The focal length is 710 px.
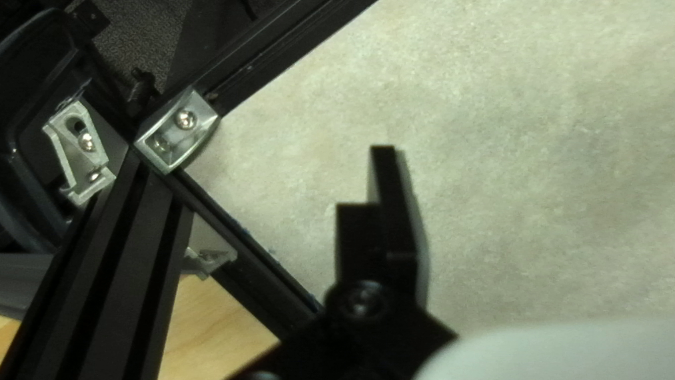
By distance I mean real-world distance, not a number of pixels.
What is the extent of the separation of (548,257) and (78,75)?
26.9cm

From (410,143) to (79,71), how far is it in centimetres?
19.5

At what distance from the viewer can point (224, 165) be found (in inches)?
12.51

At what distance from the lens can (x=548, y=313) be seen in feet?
1.241

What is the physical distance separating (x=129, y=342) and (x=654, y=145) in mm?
247

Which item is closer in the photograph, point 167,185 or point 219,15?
point 167,185

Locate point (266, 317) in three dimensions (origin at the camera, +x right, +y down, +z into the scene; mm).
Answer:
(-34, 60, 339)

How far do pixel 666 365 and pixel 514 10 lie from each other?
0.237m

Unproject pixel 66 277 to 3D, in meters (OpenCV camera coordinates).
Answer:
(-0.083, 0.026, 0.216)

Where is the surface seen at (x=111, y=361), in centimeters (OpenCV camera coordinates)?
(-6.7, 5.0, 21.0)

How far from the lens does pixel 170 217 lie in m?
0.292

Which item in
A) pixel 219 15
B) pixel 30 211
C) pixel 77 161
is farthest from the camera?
pixel 219 15

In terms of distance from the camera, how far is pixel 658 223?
355 millimetres

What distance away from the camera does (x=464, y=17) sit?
29.3cm

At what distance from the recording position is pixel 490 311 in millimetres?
374

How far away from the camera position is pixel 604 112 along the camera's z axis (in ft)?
1.052

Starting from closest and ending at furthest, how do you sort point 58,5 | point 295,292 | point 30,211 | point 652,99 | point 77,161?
point 77,161, point 30,211, point 652,99, point 295,292, point 58,5

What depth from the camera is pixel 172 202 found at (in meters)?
0.302

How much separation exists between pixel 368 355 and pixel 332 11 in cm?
21.1

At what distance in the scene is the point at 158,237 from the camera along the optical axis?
27.2cm

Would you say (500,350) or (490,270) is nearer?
(500,350)

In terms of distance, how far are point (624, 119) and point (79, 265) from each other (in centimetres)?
24.0

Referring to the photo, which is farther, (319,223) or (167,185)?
(319,223)
